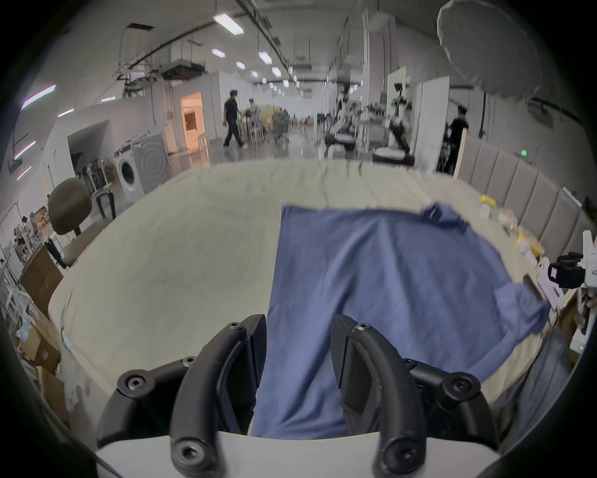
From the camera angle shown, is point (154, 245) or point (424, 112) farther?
point (424, 112)

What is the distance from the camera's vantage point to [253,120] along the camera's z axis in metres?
4.854

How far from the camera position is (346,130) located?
11.689 ft

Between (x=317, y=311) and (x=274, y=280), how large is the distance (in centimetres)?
9.2

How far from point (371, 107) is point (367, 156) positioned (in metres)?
1.252

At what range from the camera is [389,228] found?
406mm

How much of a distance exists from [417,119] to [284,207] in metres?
3.817

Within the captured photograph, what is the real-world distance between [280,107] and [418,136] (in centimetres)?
493.7

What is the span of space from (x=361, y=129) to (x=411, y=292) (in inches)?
187.21

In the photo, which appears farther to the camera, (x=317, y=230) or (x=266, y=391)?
(x=317, y=230)

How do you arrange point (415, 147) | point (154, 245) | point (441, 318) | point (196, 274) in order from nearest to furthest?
point (441, 318) < point (196, 274) < point (154, 245) < point (415, 147)

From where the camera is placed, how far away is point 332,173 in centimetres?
74.8

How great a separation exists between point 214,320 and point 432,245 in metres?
0.489

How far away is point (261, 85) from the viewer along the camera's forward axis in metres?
4.813

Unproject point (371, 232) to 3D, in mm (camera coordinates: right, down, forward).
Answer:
(171, -18, 396)

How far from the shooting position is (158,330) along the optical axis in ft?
0.652

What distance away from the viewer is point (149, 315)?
21.7 centimetres

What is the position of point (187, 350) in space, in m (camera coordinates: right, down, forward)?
(-0.156, 0.155, 0.185)

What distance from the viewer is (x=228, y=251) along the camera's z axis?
0.349 metres

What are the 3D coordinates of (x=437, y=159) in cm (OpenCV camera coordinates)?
(216.1, -124.1, 200.8)

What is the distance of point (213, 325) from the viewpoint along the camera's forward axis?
0.724ft

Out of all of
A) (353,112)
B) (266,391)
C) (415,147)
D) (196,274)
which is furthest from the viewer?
(353,112)
